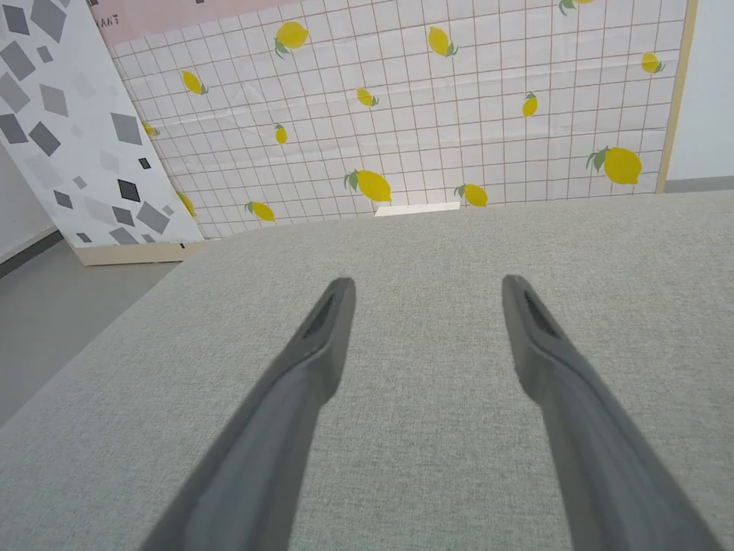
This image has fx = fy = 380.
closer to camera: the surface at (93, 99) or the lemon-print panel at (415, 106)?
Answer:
the lemon-print panel at (415, 106)
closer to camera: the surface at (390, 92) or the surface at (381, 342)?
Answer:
the surface at (381, 342)
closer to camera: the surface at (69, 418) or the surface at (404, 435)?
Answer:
the surface at (404, 435)
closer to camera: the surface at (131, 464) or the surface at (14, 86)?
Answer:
the surface at (131, 464)
